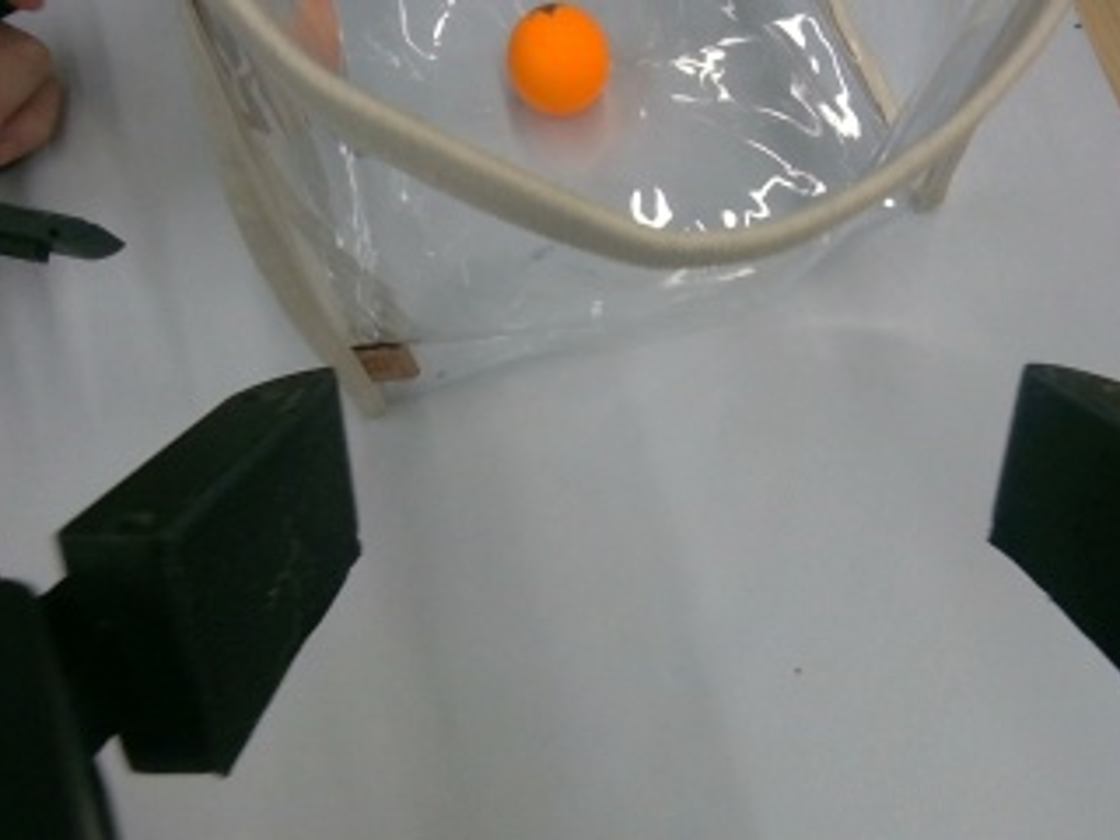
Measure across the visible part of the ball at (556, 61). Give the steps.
True size ≈ 4.0 cm
Edge pixels: (505, 61), (607, 61)
Size in the image = 607 − 505 = 102 px
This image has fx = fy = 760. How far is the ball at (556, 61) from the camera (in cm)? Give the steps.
Distance from the camera = focal length × true size ÷ size in the image = 760 × 4.0 ÷ 102 = 29.8 cm
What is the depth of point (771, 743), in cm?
28.0
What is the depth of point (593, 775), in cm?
28.1
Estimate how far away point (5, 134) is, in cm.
30.2
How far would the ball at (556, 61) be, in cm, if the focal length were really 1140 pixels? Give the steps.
Distance from the camera = focal length × true size ÷ size in the image = 1140 × 4.0 ÷ 102 = 44.7 cm
